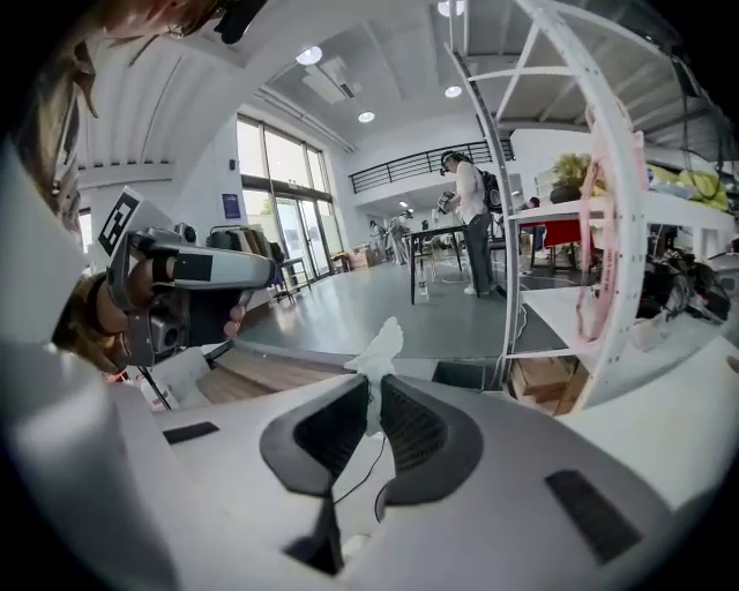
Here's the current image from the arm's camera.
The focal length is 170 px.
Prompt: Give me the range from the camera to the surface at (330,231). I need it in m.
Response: approximately 5.54 m

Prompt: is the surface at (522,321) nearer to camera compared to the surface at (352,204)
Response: yes

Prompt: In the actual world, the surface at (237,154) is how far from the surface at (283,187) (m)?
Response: approximately 1.46 m

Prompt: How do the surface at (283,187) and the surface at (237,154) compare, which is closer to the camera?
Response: the surface at (237,154)

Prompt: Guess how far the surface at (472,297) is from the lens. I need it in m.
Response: approximately 1.61 m

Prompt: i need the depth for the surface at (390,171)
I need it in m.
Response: approximately 5.52 m

